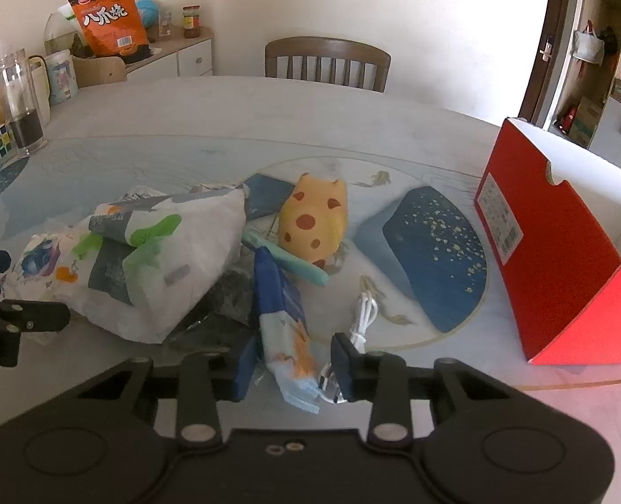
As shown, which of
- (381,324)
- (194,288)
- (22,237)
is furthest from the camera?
(22,237)

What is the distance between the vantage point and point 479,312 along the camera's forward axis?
0.230m

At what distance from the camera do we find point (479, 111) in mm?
1153

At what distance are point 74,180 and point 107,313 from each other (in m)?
0.267

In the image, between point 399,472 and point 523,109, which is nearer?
point 399,472

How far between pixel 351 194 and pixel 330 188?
0.088 metres

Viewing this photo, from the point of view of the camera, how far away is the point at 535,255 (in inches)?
8.35

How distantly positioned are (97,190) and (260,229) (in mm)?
199

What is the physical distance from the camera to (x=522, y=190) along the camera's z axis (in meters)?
0.238

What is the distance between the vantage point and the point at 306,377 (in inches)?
6.01

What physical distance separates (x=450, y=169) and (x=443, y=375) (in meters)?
0.380

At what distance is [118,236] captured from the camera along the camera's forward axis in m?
0.137

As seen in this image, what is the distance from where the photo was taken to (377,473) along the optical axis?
0.149 ft

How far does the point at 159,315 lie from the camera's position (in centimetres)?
13.5

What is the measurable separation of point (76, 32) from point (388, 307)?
1.037 metres

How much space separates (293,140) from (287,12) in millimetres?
970

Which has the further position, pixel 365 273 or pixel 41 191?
pixel 41 191

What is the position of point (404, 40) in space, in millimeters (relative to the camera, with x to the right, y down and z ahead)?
(366, -804, 1020)

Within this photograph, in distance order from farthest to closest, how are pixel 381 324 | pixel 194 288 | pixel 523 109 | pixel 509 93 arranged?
pixel 523 109, pixel 509 93, pixel 381 324, pixel 194 288

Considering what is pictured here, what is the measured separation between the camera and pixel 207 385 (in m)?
0.072

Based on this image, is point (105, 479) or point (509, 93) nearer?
point (105, 479)

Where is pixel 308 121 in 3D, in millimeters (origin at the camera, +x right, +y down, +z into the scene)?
(-1, -192, 453)

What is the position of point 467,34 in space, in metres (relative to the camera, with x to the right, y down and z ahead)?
(0.611, -0.835, 0.942)
